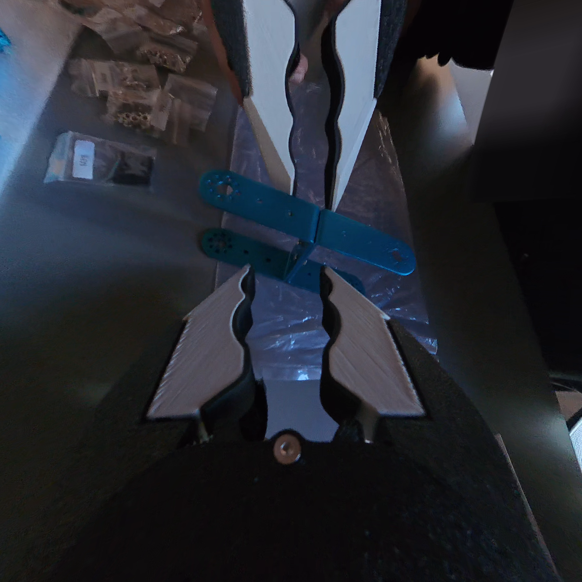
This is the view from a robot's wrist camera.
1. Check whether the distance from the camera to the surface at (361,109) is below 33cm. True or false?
True
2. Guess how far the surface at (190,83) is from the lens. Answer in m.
0.22m
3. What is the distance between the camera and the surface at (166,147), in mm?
188mm
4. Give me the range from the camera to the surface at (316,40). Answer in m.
0.31m
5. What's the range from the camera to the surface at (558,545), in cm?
17cm
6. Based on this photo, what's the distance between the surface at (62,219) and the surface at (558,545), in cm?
39cm
